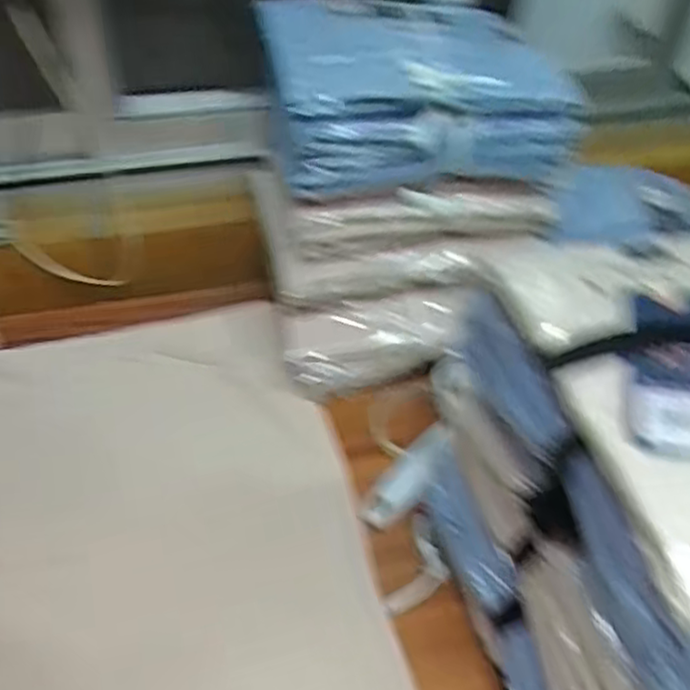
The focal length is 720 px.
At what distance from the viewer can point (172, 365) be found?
0.721 m

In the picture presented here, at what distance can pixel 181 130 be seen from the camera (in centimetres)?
78.4

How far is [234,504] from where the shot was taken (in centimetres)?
61.4

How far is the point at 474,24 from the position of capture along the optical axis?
28.36 inches

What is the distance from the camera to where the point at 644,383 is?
1.109ft

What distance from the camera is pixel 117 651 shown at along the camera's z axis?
0.526 metres

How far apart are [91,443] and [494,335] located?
40.1 cm

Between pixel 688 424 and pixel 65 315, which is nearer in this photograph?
pixel 688 424

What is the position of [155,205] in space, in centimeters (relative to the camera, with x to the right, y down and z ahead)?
(-21.3, -15.6, 80.7)

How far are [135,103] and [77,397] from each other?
0.319m

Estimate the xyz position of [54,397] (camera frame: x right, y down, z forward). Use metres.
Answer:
(-0.281, 0.051, 0.696)

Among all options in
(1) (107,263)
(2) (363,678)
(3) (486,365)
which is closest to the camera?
(3) (486,365)

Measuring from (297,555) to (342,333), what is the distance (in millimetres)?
207

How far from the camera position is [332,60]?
0.651m

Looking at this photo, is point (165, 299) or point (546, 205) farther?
point (165, 299)

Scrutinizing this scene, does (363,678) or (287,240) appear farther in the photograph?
(287,240)

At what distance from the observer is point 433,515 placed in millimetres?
591

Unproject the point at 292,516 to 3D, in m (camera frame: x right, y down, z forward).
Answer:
(-0.044, 0.143, 0.603)

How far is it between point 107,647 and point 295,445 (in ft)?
0.726

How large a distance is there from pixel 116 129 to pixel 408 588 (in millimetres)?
550

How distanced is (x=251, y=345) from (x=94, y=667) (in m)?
0.312

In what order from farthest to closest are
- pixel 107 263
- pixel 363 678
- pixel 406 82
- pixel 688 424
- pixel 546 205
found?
pixel 107 263, pixel 546 205, pixel 406 82, pixel 363 678, pixel 688 424

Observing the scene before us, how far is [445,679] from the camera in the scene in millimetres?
512
